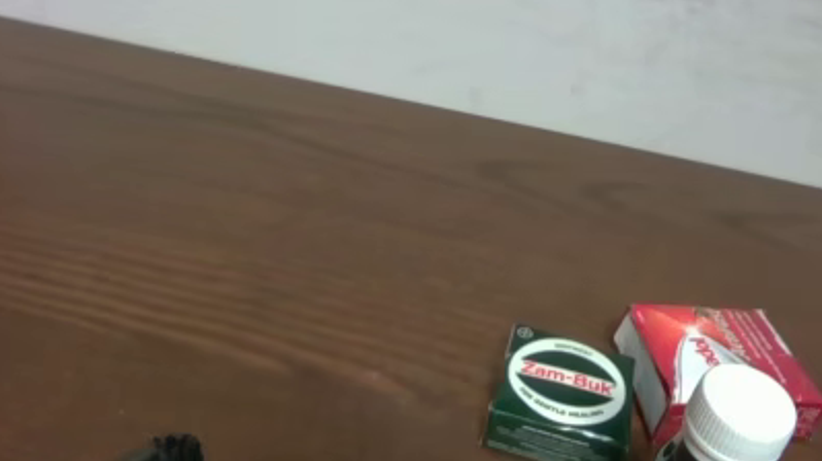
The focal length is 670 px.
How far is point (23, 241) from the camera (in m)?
0.36
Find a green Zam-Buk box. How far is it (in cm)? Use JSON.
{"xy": [561, 402], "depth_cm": 29.7}
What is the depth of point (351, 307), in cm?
36.5
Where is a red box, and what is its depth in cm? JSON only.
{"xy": [680, 338], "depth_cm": 33.5}
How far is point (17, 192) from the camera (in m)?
0.40
